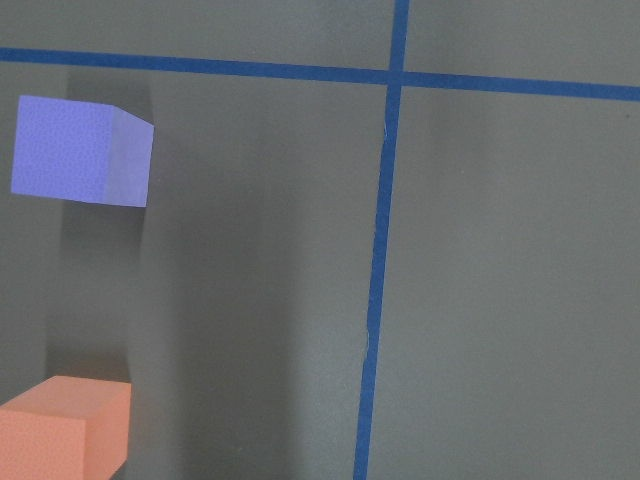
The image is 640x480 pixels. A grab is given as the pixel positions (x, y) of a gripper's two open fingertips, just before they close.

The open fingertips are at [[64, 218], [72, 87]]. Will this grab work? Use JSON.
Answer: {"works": true}

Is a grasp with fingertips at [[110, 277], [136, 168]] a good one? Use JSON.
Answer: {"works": false, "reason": "finger_hits_object"}

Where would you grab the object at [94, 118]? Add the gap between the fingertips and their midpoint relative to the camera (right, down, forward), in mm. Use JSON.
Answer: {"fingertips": [[72, 212], [100, 96]], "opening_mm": 81, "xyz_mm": [-158, -56, 311]}

